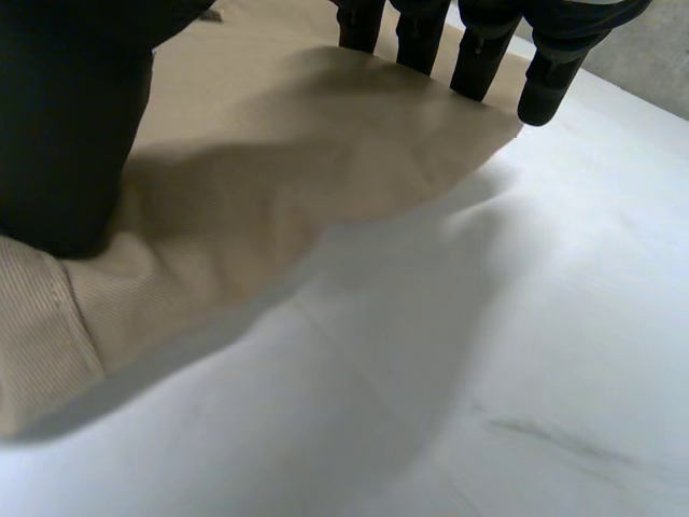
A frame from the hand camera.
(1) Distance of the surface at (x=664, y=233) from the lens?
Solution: I'd estimate 231 millimetres.
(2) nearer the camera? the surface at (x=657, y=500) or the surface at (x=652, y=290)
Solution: Going with the surface at (x=657, y=500).
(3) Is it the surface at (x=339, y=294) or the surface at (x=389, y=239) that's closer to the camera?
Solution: That would be the surface at (x=339, y=294).
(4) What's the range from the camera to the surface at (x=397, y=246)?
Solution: The camera is 165 millimetres from the surface at (x=397, y=246).
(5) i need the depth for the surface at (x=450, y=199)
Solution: 198 millimetres, roughly.
